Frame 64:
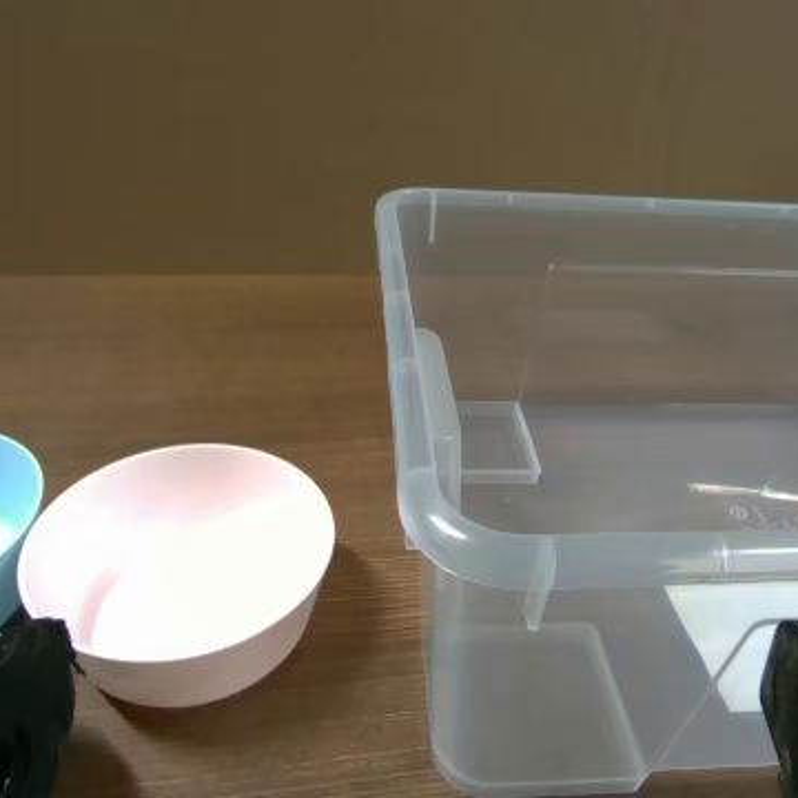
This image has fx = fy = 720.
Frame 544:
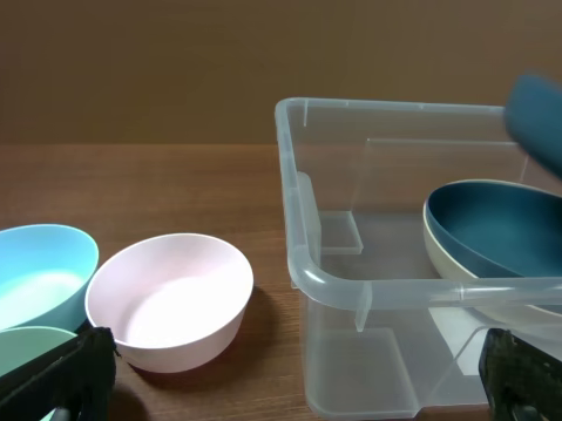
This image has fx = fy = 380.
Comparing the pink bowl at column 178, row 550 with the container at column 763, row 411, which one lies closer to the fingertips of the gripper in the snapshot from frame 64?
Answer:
the pink bowl
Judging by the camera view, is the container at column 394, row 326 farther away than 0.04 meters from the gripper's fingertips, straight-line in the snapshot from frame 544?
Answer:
yes
